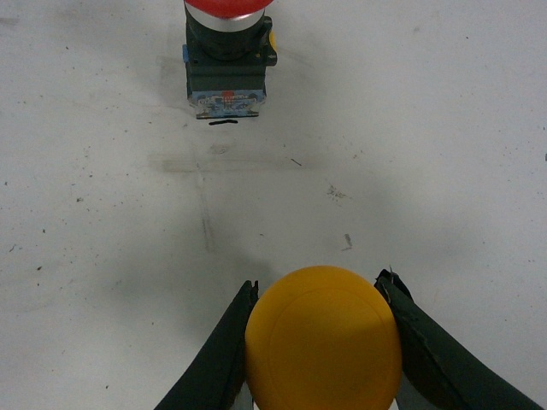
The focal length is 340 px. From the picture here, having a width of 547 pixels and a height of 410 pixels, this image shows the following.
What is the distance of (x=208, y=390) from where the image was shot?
6.2 centimetres

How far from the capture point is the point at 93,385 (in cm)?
13.8

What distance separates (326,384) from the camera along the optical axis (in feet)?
0.239

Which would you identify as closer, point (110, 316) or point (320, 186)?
point (110, 316)

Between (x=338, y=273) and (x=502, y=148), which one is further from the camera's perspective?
(x=502, y=148)

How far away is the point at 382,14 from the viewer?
0.678 feet

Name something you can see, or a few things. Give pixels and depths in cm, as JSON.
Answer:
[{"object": "red button", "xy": [226, 60], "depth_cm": 13.8}, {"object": "yellow button", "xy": [324, 341], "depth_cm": 7.5}]

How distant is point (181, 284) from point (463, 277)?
0.140 m

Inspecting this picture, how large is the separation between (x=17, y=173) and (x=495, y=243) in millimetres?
239

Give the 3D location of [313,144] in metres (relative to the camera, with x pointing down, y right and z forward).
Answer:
(-0.034, 0.020, 0.178)

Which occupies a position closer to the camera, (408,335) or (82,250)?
(408,335)

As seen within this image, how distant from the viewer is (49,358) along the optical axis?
13.8cm

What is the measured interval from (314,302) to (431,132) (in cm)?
15.3

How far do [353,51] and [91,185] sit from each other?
0.520 feet

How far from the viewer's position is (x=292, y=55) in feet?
0.624

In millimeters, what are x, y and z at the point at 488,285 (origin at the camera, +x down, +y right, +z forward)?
(39, 110, 174)

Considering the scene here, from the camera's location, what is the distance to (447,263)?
0.568 feet

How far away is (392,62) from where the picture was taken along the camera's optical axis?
199 mm
